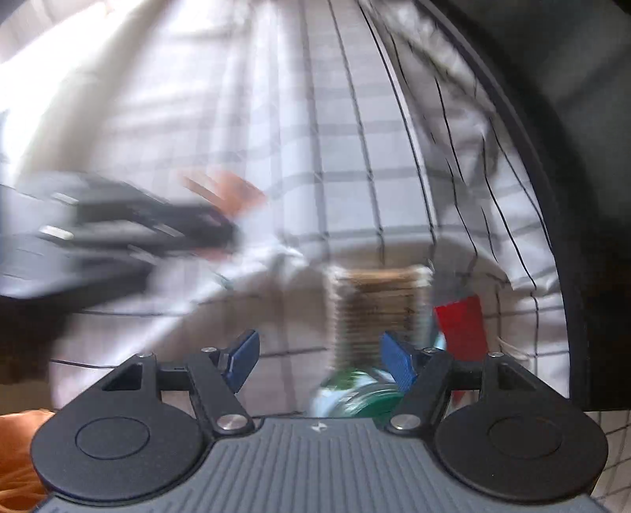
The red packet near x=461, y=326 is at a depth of 0.217 m.
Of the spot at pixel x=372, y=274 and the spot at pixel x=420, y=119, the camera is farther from the spot at pixel x=420, y=119.
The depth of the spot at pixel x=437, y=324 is 0.212 m.
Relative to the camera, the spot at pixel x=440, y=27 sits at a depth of 0.246 m.
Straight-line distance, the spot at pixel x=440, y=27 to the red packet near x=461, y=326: 0.332 m.
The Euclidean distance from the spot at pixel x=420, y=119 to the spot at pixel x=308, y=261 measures 0.174 m.
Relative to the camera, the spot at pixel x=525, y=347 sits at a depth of 0.230 m.
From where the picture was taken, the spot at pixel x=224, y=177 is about 0.247 m away.
